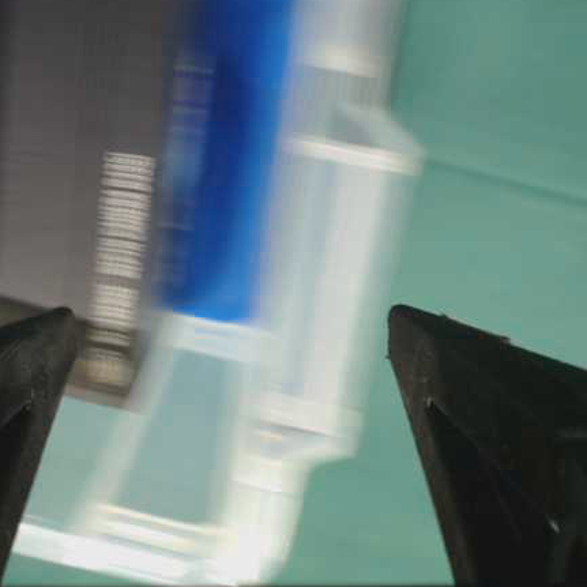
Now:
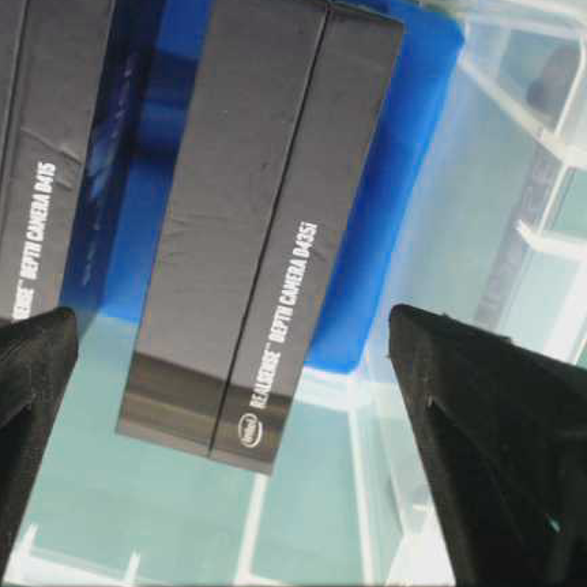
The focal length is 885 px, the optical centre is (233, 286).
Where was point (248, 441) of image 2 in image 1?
[95, 376]
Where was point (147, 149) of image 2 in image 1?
hidden
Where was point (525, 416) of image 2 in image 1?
on the gripper
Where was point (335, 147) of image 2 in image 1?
[141, 75]
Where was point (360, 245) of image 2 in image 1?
[231, 190]
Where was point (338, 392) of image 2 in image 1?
[227, 341]
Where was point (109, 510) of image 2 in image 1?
out of view
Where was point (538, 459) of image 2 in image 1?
on the gripper
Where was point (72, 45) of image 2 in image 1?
out of view
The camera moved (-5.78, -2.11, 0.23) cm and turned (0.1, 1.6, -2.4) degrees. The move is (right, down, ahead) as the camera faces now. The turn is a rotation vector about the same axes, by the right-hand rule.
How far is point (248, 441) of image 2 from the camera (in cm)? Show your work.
In image 1: (95, 376)
Lens distortion: small
Without the rotation = (95, 376) rotated by (-0.1, -1.6, 2.4) degrees = (66, 372)
Shift in x = 66 - 248 = -182 px
Pixels from centre = 66 - 233 = -167 px
Depth = (focal length × move right - pixels from centre × move ahead) / shift = (885 × (-5.78) - (-167) × 0.23) / (-182) = (-5115.3 - (-38.41)) / (-182) = -5076.89 / (-182) = 27.9 cm
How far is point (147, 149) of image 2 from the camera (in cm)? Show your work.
In image 1: hidden, so can't triangulate
Depth by eye ≈ 34.1 cm
